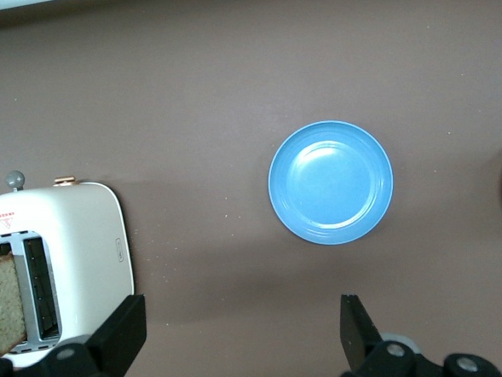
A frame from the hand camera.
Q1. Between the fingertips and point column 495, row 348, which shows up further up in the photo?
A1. the fingertips

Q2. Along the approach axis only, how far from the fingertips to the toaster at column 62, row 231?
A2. roughly 250 millimetres

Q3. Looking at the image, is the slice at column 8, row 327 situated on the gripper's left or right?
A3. left

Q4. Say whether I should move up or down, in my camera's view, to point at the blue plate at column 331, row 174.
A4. up

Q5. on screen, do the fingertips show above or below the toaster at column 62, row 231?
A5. below

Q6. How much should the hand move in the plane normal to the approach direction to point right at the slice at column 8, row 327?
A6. 300 millimetres left; 140 millimetres down

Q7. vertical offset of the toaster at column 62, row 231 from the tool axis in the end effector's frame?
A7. 31 millimetres down

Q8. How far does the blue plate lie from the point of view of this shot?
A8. roughly 545 millimetres

